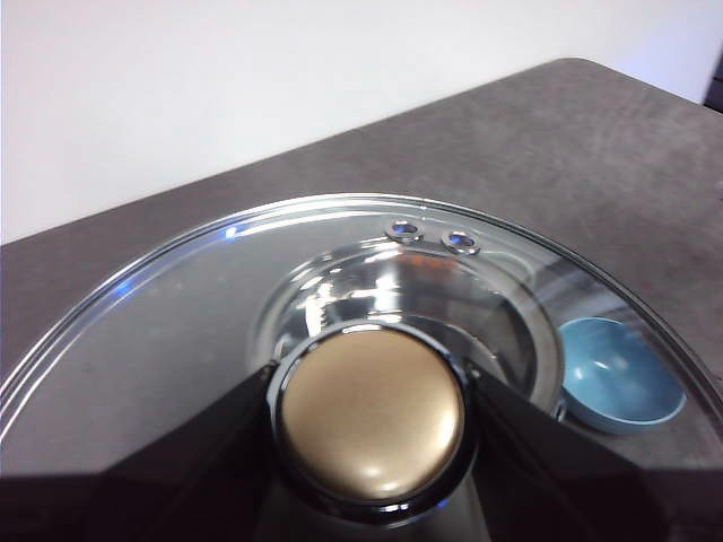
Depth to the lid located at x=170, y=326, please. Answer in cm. 17.4 cm.
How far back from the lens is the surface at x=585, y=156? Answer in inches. 32.4 in.
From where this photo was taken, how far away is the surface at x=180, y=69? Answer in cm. 71.0 cm.
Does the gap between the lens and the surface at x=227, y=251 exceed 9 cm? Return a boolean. True
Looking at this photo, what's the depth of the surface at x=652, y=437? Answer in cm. 46.4 cm.
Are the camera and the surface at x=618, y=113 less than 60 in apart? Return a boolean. True
